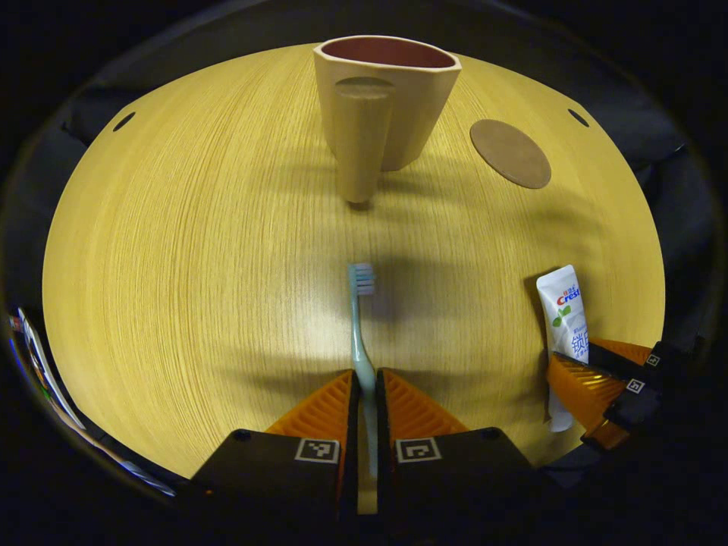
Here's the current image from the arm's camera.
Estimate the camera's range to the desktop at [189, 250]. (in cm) ~14.9 cm
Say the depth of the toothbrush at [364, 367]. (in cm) ~13.9 cm
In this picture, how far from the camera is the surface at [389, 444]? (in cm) ~7.3 cm
